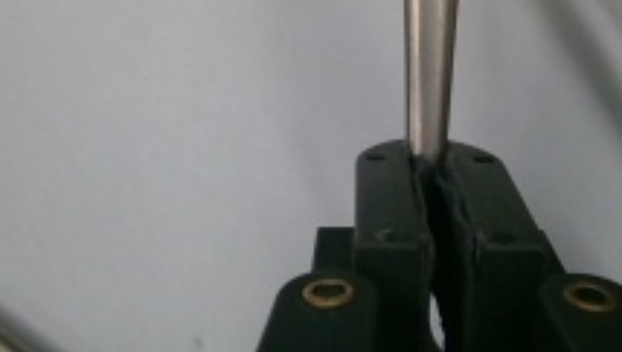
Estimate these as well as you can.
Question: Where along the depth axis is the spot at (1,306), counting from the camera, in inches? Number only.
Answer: 5.9

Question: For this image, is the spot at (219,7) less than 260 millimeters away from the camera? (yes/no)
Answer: Yes.

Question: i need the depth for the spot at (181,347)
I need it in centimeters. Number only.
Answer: 14.7

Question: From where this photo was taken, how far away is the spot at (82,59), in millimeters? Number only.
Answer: 160

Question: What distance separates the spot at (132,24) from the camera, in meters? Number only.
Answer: 0.160

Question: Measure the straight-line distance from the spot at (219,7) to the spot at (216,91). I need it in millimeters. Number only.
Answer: 22

